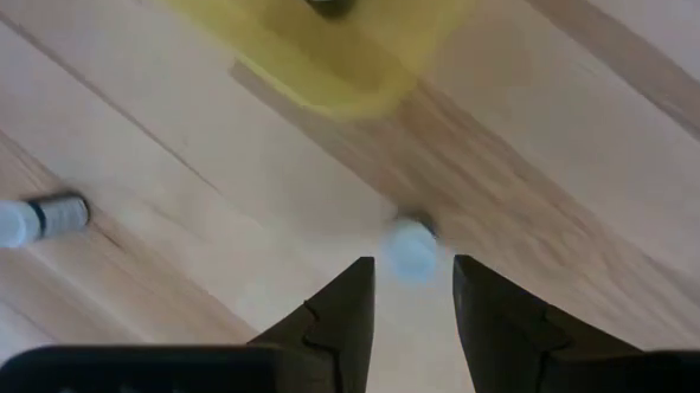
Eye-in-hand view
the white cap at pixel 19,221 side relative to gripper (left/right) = left
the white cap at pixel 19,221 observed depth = 14 cm
